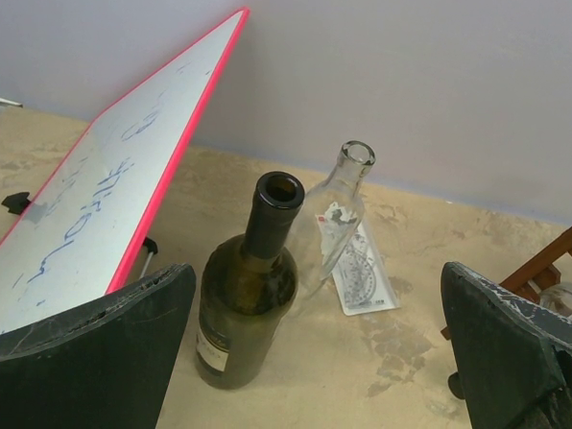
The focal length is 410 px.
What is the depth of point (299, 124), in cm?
60.4
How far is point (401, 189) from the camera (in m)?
0.710
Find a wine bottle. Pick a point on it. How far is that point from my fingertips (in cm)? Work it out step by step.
Where the fingertips would meet: pixel (315, 272), depth ≈ 14.8 cm
Wine bottle: pixel (250, 270), depth ≈ 29.3 cm
Forward = object depth − fingertip depth = 29.3 − 14.8 = 14.5 cm
Right of the fingertips ≈ -5.4 cm
Down from the fingertips ≈ 2.3 cm
Straight-line distance = √(forward² + right² + down²) = √(14.5² + (-5.4)² + 2.3²) = 15.6 cm
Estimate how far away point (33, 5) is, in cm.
47.5
